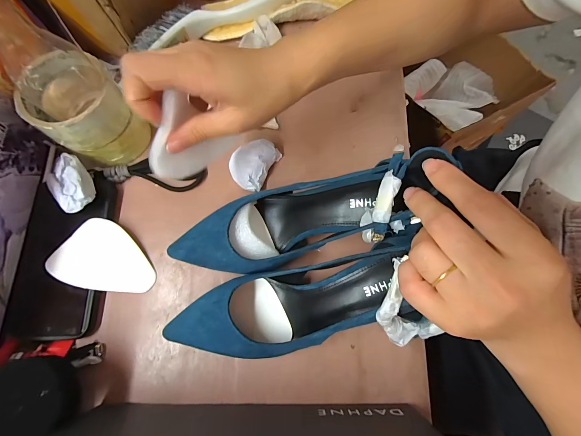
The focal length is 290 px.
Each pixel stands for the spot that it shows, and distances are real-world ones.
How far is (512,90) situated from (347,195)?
83.9cm

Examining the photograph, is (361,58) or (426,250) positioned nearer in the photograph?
(426,250)

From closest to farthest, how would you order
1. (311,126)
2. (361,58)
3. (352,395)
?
(361,58)
(352,395)
(311,126)

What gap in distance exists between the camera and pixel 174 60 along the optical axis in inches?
7.03

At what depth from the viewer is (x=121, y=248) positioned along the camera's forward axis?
12.08 inches

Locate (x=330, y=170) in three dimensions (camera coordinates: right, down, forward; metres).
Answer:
(0.046, -0.055, 0.337)

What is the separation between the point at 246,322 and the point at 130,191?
0.196m

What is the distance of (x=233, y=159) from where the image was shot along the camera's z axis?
0.314 meters

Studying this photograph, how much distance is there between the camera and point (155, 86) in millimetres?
180

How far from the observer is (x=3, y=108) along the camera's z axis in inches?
11.07

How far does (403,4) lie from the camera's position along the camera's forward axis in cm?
24.1

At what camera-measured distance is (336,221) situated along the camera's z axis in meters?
0.274

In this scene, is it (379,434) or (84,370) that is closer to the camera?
(379,434)

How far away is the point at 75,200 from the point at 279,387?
273 mm

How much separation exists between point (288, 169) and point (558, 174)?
236 millimetres

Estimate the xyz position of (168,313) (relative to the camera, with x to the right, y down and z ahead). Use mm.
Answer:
(-125, 97, 299)

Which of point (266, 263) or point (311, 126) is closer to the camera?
point (266, 263)

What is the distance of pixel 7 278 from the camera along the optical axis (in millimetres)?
291

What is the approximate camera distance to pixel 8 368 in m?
0.229

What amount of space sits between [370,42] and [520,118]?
1.101 meters

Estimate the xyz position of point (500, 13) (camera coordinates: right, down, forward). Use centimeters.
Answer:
(17.9, -17.5, 25.1)

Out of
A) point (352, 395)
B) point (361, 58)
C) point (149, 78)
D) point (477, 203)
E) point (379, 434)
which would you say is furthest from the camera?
point (352, 395)

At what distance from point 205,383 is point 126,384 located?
76 millimetres
